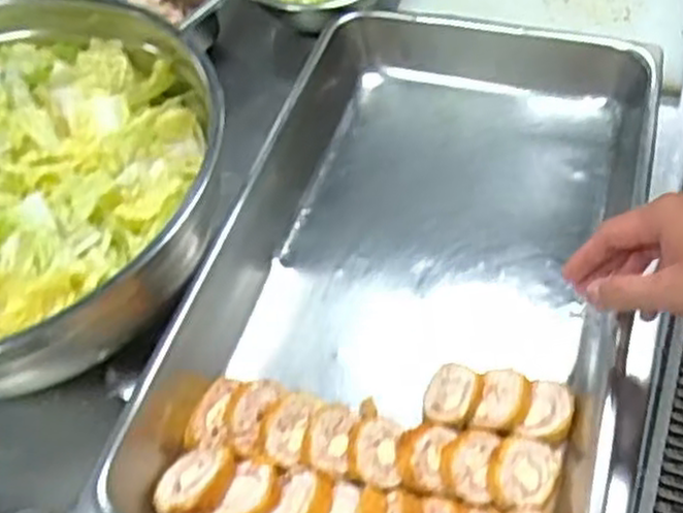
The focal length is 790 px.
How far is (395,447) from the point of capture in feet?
1.811

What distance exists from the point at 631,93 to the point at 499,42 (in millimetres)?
136

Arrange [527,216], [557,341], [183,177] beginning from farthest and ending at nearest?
[557,341], [527,216], [183,177]

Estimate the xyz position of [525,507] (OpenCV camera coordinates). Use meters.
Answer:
(0.124, 0.168, 0.516)

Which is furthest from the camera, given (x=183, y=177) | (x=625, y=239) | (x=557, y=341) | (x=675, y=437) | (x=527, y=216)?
(x=675, y=437)

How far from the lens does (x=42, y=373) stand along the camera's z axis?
0.585m

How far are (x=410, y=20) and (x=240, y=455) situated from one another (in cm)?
43.5

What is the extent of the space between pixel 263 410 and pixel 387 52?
37.8cm

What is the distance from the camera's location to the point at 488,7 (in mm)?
845

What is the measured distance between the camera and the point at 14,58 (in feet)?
2.408

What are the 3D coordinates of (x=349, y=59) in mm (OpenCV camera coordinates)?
(10, -193, 778)

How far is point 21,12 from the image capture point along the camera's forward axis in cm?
72.4

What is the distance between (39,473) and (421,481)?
290 millimetres

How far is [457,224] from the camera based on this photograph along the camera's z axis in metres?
0.698

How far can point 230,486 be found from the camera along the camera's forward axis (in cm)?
56.5

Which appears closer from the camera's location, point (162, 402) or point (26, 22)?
point (162, 402)

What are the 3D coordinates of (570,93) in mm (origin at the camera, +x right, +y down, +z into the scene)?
(223, -159, 739)

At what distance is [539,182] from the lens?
709 mm

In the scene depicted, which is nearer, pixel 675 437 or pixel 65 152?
pixel 65 152

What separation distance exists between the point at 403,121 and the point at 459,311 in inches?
10.20

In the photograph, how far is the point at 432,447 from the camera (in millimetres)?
543

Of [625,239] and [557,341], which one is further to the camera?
[557,341]

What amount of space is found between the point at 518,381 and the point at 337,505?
0.492 ft
